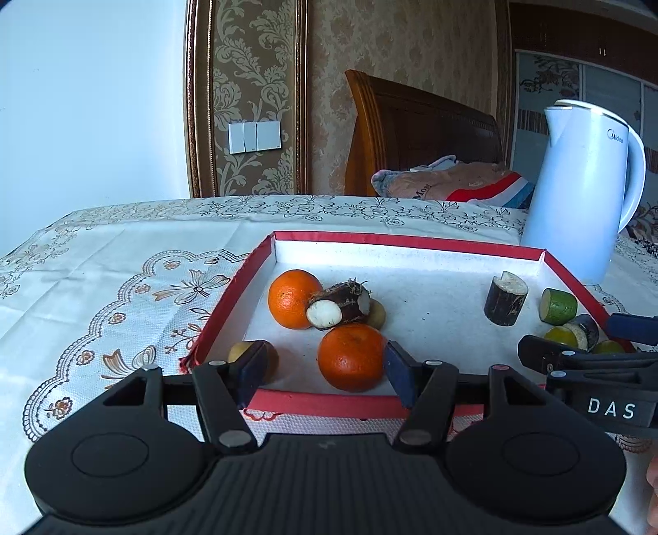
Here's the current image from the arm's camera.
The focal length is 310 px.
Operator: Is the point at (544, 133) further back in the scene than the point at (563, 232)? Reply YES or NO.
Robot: YES
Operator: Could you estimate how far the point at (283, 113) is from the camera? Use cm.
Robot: 87.7
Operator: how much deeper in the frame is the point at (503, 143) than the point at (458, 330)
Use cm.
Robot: 224.6
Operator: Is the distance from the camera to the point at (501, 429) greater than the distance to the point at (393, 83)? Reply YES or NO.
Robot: NO
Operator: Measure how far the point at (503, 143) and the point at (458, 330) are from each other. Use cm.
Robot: 308.1
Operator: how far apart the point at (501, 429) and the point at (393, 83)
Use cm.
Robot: 144.1
